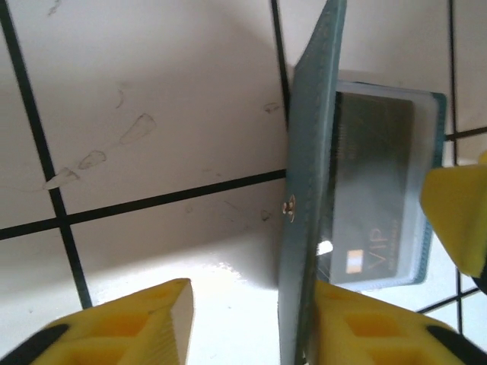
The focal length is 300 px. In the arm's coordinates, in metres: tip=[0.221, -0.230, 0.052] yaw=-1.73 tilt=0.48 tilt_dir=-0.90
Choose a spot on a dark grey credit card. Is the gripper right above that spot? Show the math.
Dark grey credit card: at (373, 190)
Spot straight below the gripper: (213, 250)
Error right in the picture ~ 0.076 m
Error up in the picture ~ 0.025 m
Picture right, in the arm's axes = (cos(yaw), sin(yaw)) = (cos(-1.73), sin(-1.73)) = (-0.159, -0.987)
Picture up, in the arm's axes = (-sin(yaw), cos(yaw)) = (0.987, -0.159)
Move = error right * picture right + error up * picture up = 0.076 * (-0.159, -0.987) + 0.025 * (0.987, -0.159) = (0.013, -0.079) m
New position = tip + move = (0.221, -0.230) + (0.013, -0.079) = (0.234, -0.309) m
Length of the move = sqrt(0.013**2 + (-0.079)**2) = 0.080 m
Lined up (within 0.02 m)? 0.080 >= 0.02, so no
